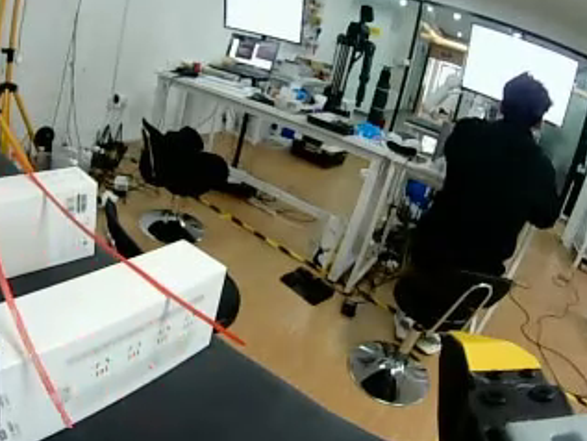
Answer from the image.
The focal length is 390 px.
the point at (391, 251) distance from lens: 97 in
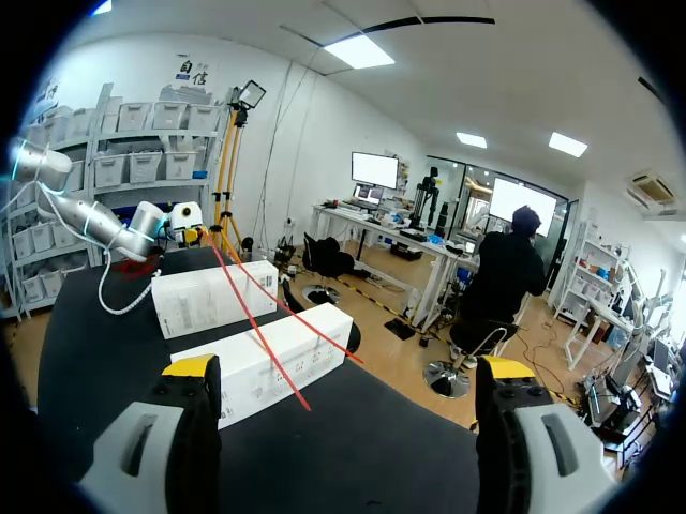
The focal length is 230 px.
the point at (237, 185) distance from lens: 88 in
